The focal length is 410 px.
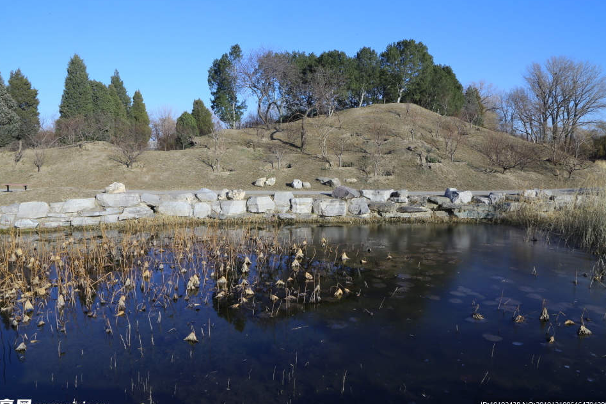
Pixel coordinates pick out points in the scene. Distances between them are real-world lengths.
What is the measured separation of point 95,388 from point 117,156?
61.0 feet

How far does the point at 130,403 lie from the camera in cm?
315

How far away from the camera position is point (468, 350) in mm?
3954

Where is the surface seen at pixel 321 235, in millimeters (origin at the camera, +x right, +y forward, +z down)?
(428, 9426, 776)

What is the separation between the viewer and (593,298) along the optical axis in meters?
5.33

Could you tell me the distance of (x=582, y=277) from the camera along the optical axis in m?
6.23

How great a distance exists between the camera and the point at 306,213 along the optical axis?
1126 cm

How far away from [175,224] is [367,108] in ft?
82.0

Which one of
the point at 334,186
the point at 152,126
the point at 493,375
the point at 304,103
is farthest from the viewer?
the point at 152,126

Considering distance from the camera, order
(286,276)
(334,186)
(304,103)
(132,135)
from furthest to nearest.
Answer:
(304,103) → (132,135) → (334,186) → (286,276)

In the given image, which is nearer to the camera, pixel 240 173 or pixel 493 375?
pixel 493 375

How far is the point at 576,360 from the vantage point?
3.78 meters

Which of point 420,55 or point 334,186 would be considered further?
point 420,55

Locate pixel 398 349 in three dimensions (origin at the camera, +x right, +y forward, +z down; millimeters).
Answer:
(928, 3985, 1437)

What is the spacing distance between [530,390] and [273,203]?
841cm

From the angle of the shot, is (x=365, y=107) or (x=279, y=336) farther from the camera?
(x=365, y=107)

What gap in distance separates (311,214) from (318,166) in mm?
7641

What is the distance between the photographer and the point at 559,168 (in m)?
20.1

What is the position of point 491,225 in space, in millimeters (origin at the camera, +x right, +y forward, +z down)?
(5068, 10988, 642)

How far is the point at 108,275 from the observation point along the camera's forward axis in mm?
6083

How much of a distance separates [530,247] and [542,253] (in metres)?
0.50

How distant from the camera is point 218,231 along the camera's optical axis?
9357 millimetres

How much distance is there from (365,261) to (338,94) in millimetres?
24626
